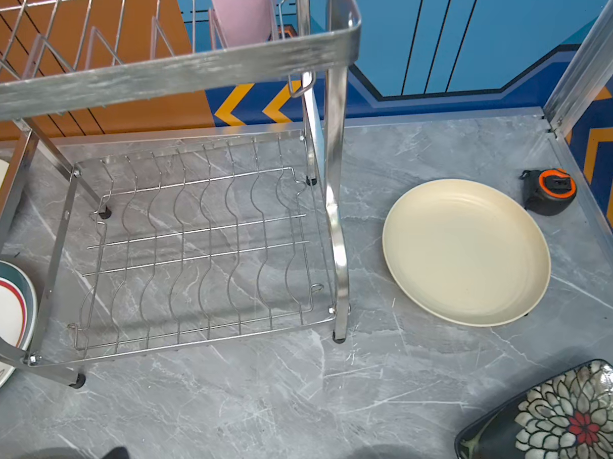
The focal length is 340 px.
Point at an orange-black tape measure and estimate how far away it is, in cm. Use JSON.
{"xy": [550, 190], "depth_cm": 44.3}
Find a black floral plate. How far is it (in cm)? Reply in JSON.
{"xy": [583, 448], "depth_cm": 33.5}
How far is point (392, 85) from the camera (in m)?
0.551
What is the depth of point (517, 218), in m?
0.439
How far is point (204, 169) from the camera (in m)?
0.534
